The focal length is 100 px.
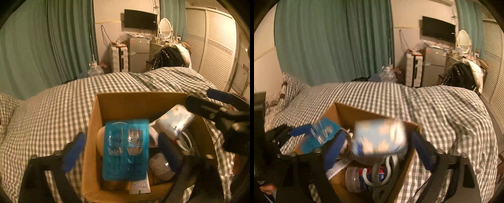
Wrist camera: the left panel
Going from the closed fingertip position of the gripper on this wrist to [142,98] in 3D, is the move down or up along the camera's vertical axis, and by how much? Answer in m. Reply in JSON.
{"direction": "up", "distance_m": 0.051}

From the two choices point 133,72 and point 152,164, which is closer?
point 152,164

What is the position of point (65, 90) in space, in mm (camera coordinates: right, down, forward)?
(-250, -75, 374)

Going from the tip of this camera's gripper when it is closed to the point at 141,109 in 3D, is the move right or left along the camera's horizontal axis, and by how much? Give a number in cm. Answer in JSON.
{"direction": "right", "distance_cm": 4.7}

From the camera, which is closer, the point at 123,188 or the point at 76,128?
the point at 123,188

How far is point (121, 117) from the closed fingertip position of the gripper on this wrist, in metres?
0.10

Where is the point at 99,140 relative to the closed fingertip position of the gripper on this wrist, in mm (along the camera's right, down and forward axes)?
(-39, 24, 30)

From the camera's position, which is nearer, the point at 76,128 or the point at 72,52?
the point at 76,128

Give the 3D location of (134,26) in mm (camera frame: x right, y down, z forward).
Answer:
(251, -1565, 1384)

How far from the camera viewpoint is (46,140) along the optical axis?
21.9 centimetres

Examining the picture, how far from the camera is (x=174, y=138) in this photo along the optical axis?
0.14m

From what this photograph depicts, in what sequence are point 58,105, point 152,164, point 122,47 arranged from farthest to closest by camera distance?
point 122,47
point 58,105
point 152,164

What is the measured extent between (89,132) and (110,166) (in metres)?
0.06

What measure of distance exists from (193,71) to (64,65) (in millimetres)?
2094

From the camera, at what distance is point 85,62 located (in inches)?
68.68

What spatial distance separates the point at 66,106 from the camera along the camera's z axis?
0.31 meters

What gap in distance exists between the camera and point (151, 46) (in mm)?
1587

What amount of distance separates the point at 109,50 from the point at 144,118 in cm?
166.8

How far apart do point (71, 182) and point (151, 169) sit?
191 mm

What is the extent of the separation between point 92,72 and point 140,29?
134.5 centimetres

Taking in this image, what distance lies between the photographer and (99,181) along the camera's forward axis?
133mm

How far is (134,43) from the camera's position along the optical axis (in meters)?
1.35

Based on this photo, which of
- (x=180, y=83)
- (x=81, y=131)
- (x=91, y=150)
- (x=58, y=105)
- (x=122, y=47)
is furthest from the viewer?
(x=122, y=47)

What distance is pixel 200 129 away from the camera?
14.2 centimetres

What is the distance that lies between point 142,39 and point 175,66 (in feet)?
2.77

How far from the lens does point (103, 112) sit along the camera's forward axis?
0.710ft

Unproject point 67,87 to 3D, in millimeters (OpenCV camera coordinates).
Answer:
(-255, -94, 396)
